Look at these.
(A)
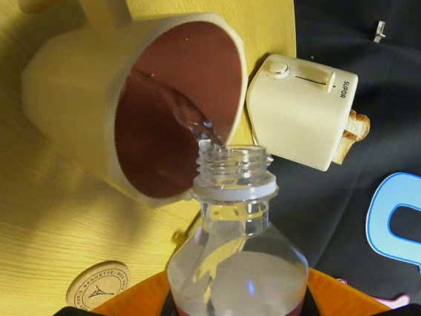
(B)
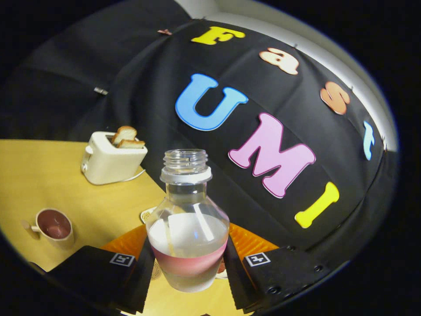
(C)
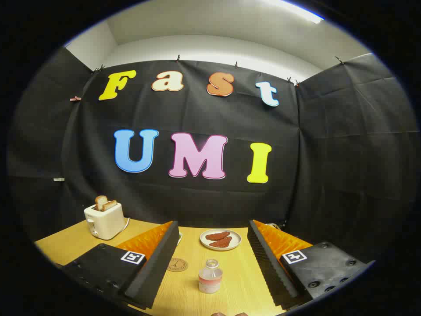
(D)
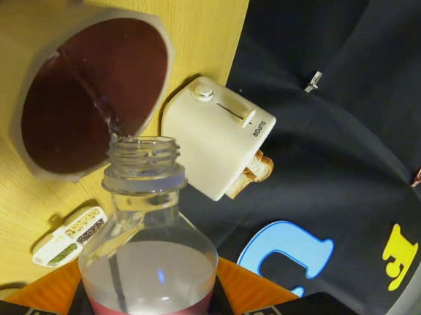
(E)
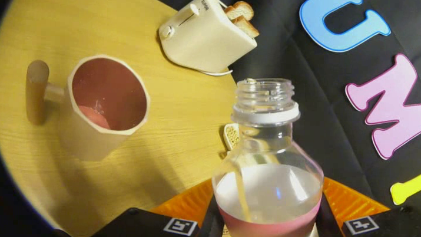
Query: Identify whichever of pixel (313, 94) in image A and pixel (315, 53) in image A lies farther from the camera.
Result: Pixel (315, 53) in image A.
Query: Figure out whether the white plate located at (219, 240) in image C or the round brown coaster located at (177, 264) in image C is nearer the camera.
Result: The round brown coaster.
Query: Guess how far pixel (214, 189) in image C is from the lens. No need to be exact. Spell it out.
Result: Eighty-three centimetres.
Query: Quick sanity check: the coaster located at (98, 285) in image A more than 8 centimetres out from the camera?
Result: Yes.
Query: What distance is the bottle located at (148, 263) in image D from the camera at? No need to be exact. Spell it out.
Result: Eight centimetres.
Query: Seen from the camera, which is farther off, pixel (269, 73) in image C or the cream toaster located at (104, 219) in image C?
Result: Pixel (269, 73) in image C.
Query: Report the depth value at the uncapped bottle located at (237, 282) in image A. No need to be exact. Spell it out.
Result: Eight centimetres.
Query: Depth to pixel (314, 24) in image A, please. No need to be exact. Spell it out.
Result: Seventy-seven centimetres.
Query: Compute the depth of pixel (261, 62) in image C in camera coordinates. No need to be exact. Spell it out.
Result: One hundred four centimetres.
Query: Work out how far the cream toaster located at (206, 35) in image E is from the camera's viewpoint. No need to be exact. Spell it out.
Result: Thirty-five centimetres.
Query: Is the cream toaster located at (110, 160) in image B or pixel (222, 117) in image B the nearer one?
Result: The cream toaster located at (110, 160) in image B.
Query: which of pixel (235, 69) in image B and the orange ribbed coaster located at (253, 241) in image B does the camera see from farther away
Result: Pixel (235, 69) in image B.
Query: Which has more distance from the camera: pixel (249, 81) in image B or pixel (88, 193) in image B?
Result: Pixel (249, 81) in image B.
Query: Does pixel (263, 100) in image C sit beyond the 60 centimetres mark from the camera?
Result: Yes.
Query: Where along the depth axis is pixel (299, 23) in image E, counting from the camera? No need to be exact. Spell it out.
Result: Fifty-five centimetres.
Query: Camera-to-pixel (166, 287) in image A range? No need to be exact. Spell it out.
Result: Eleven centimetres.
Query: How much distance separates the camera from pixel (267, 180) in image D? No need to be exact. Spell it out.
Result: Seventy-four centimetres.
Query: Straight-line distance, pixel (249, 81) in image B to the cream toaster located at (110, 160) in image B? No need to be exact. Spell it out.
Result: Seventy centimetres.
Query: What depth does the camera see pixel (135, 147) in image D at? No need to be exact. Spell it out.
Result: Eight centimetres.
